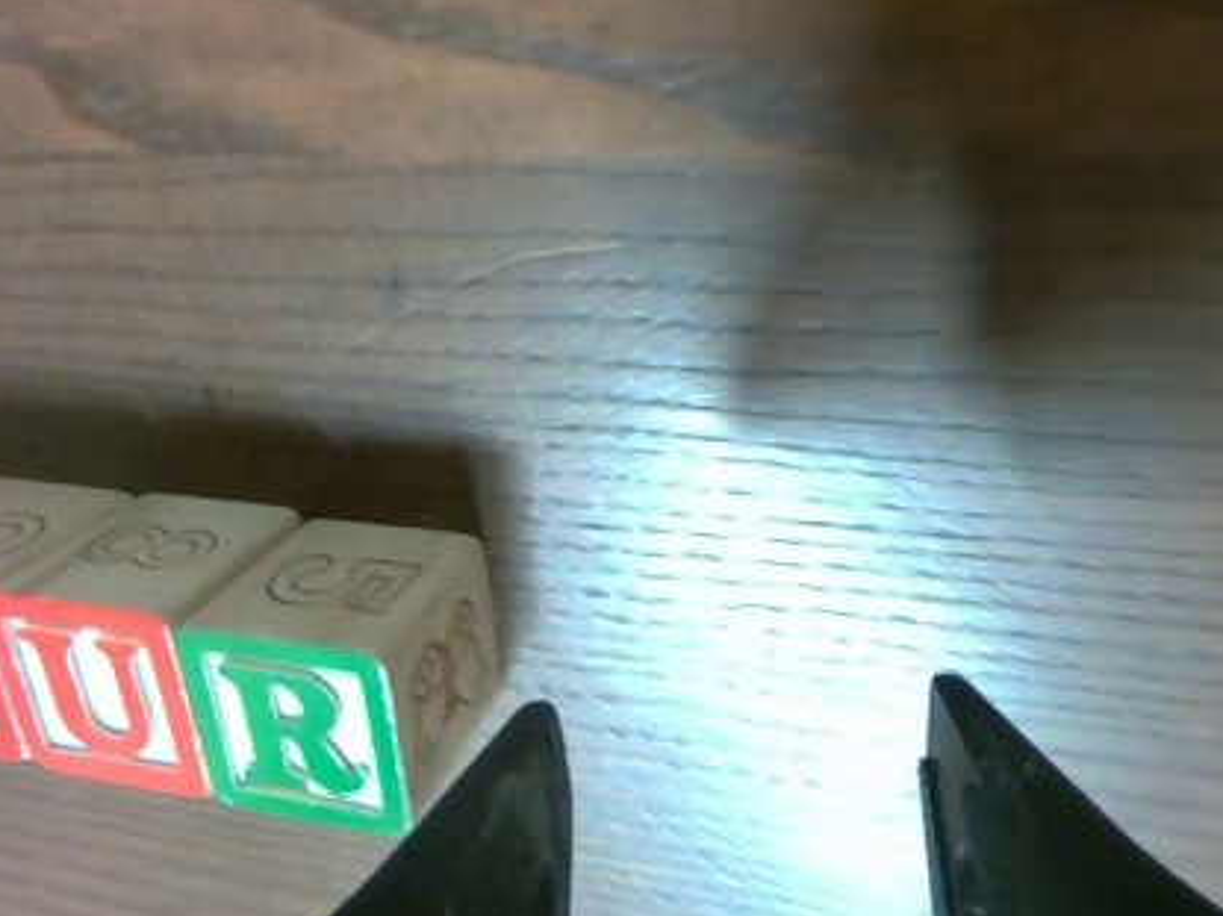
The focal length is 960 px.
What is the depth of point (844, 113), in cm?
11.0
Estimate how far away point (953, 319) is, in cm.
11.6
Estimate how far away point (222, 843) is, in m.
0.182
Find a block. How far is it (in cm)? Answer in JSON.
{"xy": [337, 655], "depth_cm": 11.7}
